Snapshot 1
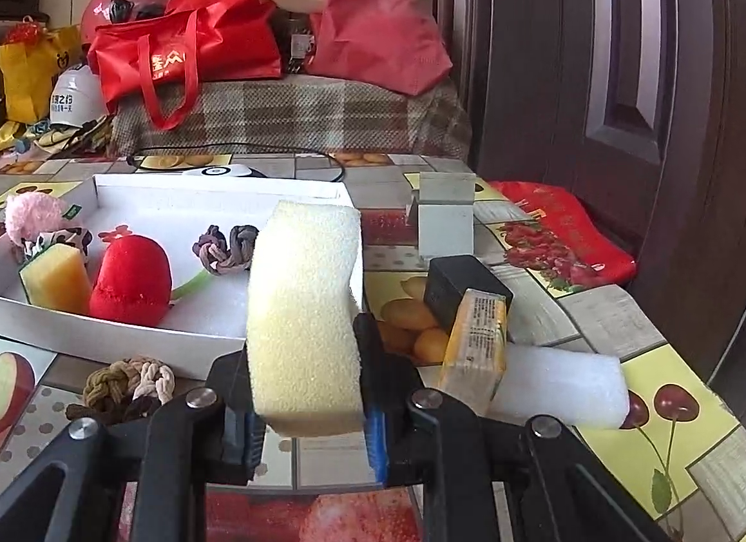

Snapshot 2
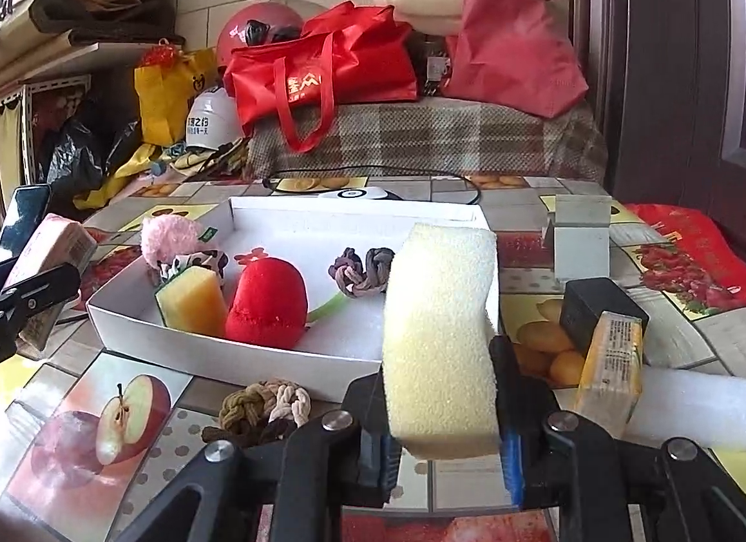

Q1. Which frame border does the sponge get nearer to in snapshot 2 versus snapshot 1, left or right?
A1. right

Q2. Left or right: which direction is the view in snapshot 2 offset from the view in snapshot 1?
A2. left

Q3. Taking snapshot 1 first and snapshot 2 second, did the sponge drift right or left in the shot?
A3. right

